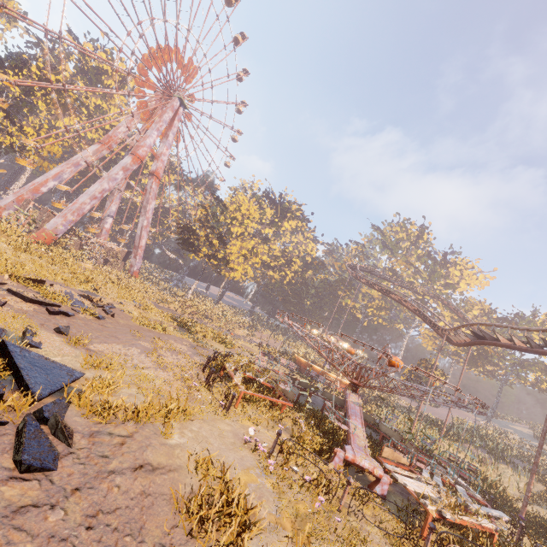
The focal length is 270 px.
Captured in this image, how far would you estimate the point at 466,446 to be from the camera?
2694cm

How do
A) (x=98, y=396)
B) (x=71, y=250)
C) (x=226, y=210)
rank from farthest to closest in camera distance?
1. (x=226, y=210)
2. (x=71, y=250)
3. (x=98, y=396)

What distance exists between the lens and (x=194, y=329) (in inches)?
835

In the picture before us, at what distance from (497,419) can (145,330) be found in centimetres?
6538

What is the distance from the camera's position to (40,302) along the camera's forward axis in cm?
1162

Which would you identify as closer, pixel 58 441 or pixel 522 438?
pixel 58 441

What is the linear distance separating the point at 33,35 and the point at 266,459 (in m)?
83.8

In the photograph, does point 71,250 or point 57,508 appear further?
point 71,250

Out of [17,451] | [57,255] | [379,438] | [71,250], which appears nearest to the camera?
[17,451]

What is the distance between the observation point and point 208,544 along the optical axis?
13.7 feet

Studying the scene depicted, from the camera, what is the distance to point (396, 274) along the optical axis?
202ft

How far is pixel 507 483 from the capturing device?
22000 millimetres

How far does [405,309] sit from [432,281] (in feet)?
27.9

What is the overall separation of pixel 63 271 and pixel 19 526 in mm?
21621

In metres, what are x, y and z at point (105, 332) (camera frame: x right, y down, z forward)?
(-7.47, 2.64, 12.16)

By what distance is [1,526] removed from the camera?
10.7 feet

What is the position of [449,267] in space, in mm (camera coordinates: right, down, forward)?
(39505, -1435, 61219)

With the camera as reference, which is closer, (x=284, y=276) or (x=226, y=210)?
(x=226, y=210)

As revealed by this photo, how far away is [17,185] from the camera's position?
5884 cm

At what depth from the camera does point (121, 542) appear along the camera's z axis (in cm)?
375

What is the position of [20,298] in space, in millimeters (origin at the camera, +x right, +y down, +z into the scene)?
(-10295, 1028, 11148)

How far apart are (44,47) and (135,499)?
3050 inches

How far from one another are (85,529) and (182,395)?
4.84m
